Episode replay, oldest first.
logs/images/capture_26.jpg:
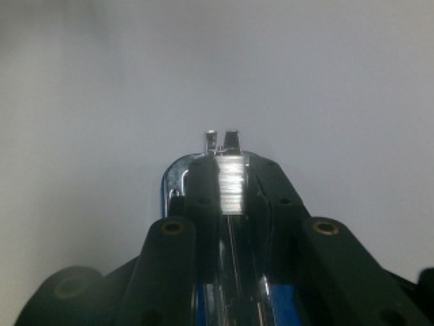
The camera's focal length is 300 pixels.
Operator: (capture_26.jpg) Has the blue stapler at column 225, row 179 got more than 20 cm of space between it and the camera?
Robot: No
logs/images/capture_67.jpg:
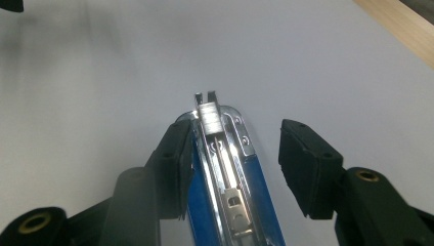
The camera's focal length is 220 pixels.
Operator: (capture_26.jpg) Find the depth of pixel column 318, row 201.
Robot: Pixel column 318, row 201 lies at roughly 15.6 cm from the camera.
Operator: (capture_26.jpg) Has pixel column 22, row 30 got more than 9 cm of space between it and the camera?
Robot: Yes
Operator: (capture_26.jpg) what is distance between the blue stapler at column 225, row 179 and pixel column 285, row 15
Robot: A string stretched from the blue stapler at column 225, row 179 to pixel column 285, row 15 would measure 19.1 cm.
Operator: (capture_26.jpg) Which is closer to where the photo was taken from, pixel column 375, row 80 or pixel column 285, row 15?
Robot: Looking at pixel column 375, row 80 and pixel column 285, row 15, what sits nearer the lens is pixel column 375, row 80.
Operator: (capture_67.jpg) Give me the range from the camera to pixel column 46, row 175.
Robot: Seen from the camera, pixel column 46, row 175 lies at a depth of 16.1 cm.
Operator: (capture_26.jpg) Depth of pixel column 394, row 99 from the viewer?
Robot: Along the camera's viewing axis, pixel column 394, row 99 is 19.4 cm out.
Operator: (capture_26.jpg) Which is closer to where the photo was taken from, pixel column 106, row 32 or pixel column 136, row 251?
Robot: Between pixel column 106, row 32 and pixel column 136, row 251, the one more in the foreground is pixel column 136, row 251.
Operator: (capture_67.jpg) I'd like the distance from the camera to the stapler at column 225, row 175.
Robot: The z-distance from the camera to the stapler at column 225, row 175 is 13.1 cm.
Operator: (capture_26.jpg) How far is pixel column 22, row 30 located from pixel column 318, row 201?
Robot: Pixel column 22, row 30 and pixel column 318, row 201 are 23.8 cm apart.
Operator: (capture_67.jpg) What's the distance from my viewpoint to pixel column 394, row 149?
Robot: Relative to the camera, pixel column 394, row 149 sits at a depth of 17.3 cm.
